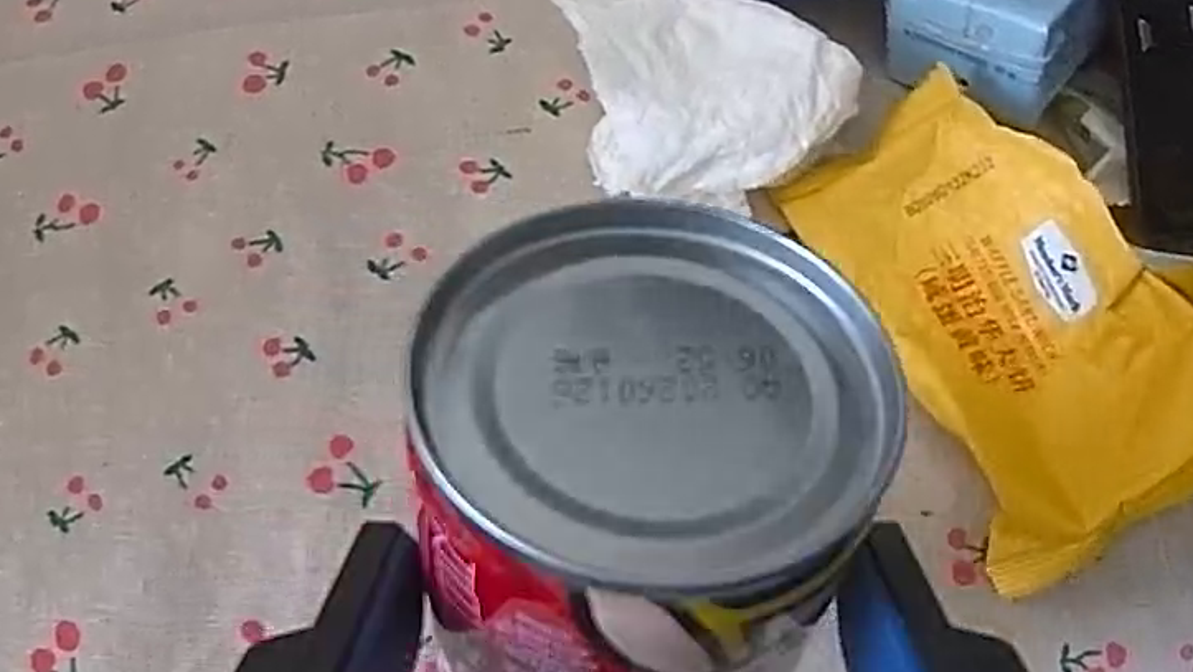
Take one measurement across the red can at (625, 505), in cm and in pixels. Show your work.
Actual size: about 4.7 cm
Opposite edges: (411, 398), (827, 606)
Size in pixels = sqrt((827 - 411)^2 + (606 - 398)^2) = 465 px
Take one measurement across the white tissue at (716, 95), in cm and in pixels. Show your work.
Actual size: about 6.3 cm
Opposite edges: (588, 80), (853, 111)
Size in pixels = sqrt((853 - 588)^2 + (111 - 80)^2) = 267 px
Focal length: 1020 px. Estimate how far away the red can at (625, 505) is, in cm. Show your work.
Depth = focal length * actual size / size in pixels = 1020 * 4.7 / 465 = 10.3 cm
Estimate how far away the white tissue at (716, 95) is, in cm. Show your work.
Depth = focal length * actual size / size in pixels = 1020 * 6.3 / 267 = 24.1 cm
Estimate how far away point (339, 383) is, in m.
0.216
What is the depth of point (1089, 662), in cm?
20.4
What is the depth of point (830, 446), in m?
0.102
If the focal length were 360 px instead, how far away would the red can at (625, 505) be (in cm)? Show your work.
Depth = focal length * actual size / size in pixels = 360 * 4.7 / 465 = 3.6 cm
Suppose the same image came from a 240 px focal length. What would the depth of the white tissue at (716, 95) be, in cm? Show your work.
Depth = focal length * actual size / size in pixels = 240 * 6.3 / 267 = 5.7 cm
